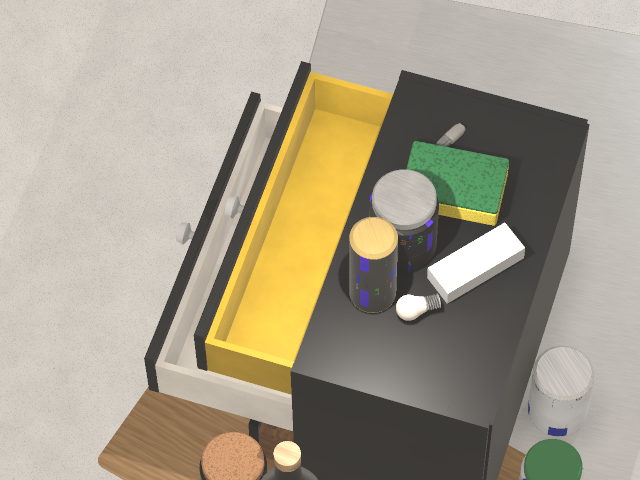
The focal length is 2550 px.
The estimated depth of the spot at pixel x=497, y=456 from the camera is 3.0 m.
The depth of the spot at pixel x=15, y=379 is 4.0 m.
Relative to the camera, the bulb near x=416, y=305 sits at a depth of 2.9 m.
The depth gap between the sponge near x=462, y=180 and the farther spot at pixel x=52, y=218 is 1.2 m.
From where the picture was taken, the plug near x=451, y=135 is about 3.0 m away.
The camera depth at the jar near x=408, y=215 is 2.8 m.
The photo places the spot at pixel x=255, y=149 at a depth of 3.2 m.
From the lens, the spot at pixel x=246, y=479 is about 3.0 m away.
